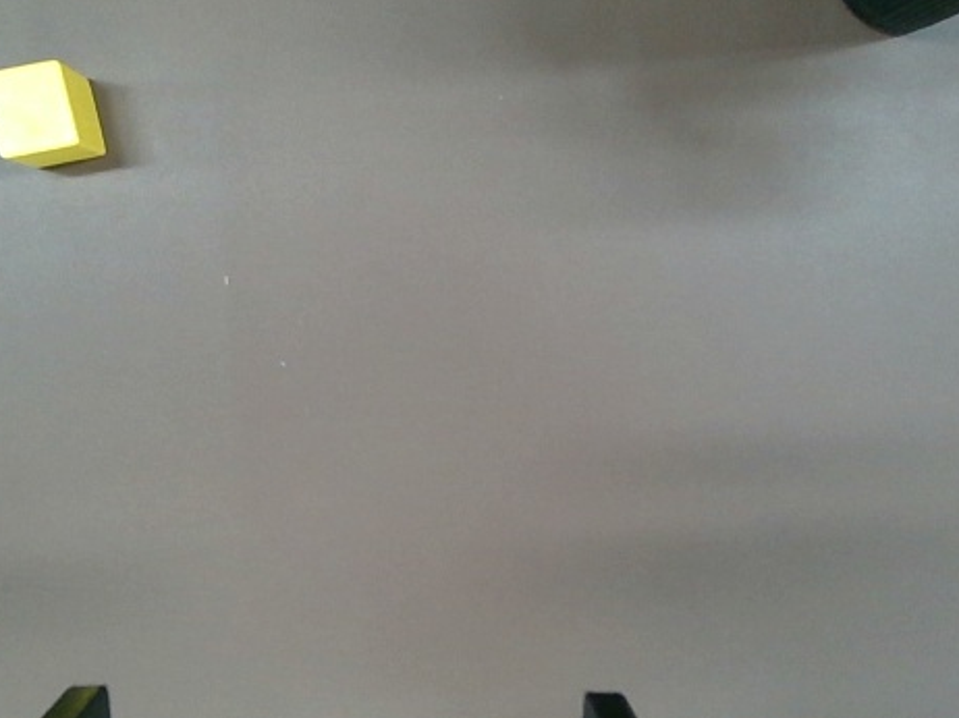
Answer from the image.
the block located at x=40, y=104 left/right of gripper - left
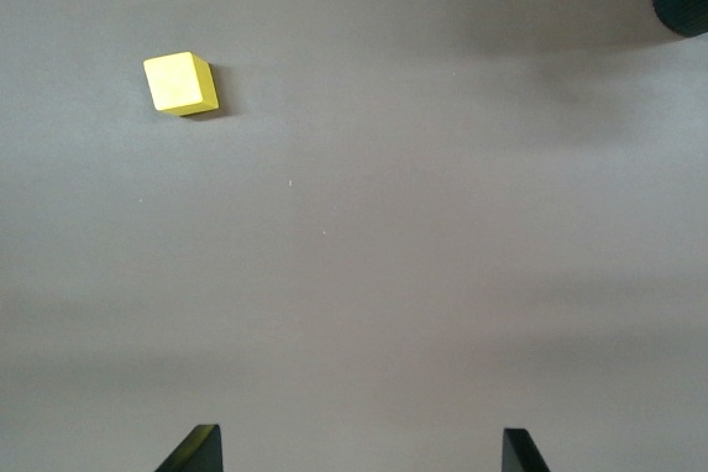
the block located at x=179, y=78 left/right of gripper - left
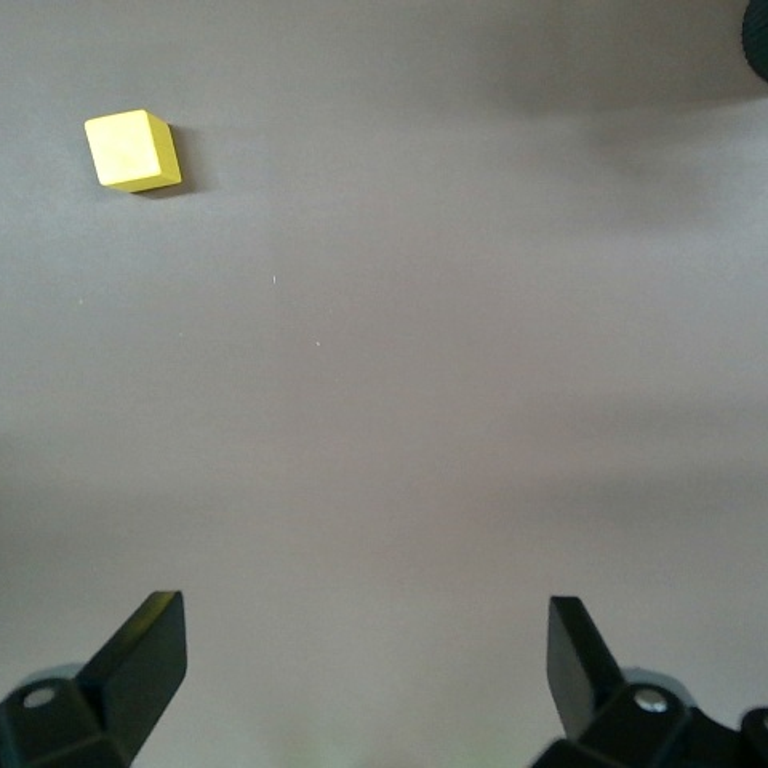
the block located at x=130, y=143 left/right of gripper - left
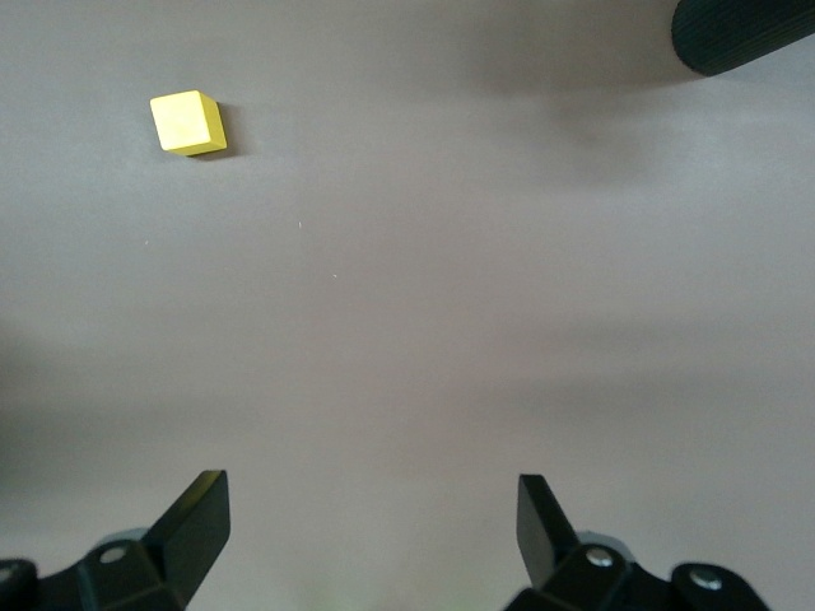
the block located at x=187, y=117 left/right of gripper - left
